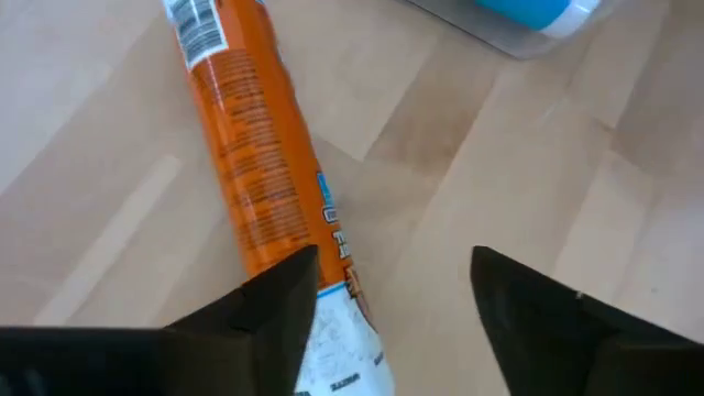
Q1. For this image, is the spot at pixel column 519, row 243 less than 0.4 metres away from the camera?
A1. Yes.

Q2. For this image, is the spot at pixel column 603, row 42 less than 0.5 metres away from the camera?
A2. Yes.

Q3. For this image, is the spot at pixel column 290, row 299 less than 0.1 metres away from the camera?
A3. Yes.

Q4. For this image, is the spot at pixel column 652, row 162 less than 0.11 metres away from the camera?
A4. No.

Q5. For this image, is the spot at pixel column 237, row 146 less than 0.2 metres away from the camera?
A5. Yes.

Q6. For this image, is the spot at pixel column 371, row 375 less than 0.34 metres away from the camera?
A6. Yes.

